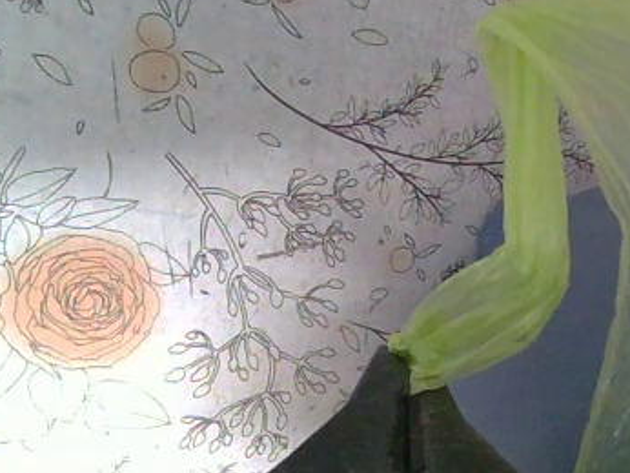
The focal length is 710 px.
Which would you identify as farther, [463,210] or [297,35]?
[463,210]

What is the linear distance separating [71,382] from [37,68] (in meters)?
0.085

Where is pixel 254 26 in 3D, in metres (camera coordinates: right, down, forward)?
(-0.016, -0.058, 0.205)

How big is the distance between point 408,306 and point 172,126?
9.6 cm

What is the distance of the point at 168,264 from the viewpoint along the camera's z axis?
21.0 cm

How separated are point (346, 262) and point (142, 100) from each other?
7.7cm

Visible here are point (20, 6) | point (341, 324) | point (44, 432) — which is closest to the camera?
point (20, 6)

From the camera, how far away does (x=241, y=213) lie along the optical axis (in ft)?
0.702

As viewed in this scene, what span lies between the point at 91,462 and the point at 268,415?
0.177ft

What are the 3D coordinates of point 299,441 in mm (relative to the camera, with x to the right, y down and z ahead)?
(-5, 69, 236)

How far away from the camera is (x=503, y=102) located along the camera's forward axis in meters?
0.233

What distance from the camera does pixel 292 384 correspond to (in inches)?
9.08

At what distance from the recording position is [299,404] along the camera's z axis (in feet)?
0.764

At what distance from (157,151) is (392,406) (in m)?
0.119

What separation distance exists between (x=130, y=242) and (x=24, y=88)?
0.046 meters

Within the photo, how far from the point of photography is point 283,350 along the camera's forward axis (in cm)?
22.7

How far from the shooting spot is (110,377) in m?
0.210

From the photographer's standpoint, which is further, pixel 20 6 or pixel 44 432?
pixel 44 432

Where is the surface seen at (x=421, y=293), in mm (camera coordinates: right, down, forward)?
(37, 20, 241)

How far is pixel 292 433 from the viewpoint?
0.234m

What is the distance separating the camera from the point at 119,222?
0.665ft

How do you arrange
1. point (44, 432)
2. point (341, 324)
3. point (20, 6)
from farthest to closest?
point (341, 324) > point (44, 432) > point (20, 6)

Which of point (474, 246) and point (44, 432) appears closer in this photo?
point (44, 432)
